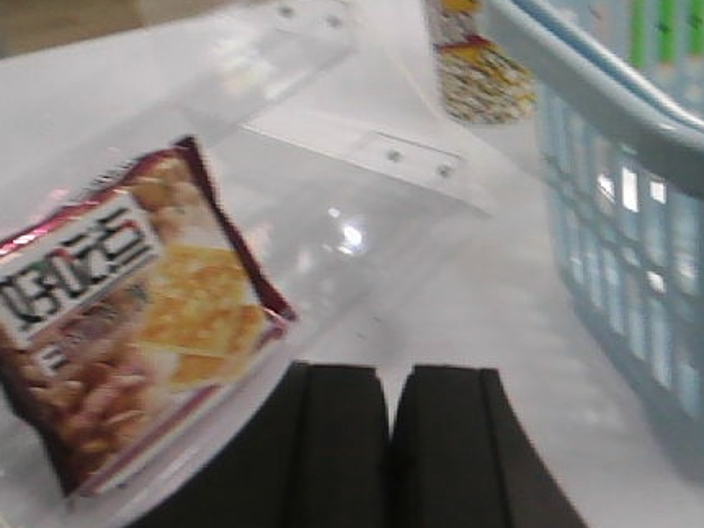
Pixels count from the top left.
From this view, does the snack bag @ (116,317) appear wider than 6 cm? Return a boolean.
true
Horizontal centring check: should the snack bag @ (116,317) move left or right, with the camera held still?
right
